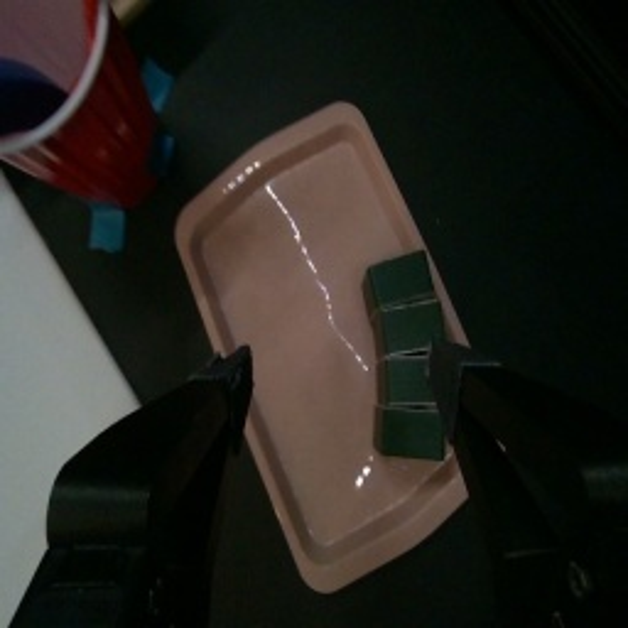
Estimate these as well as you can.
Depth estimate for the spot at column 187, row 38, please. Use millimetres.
273 millimetres or so.
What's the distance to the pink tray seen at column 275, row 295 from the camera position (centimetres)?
That's 26.1 centimetres.
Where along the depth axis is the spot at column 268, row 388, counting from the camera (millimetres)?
Roughly 256 millimetres.
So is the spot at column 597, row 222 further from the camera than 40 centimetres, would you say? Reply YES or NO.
NO.
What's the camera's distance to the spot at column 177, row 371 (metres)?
The spot at column 177, row 371 sits about 0.256 metres away.
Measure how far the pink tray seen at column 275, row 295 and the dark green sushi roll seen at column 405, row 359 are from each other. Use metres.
Straight line: 0.091 metres.
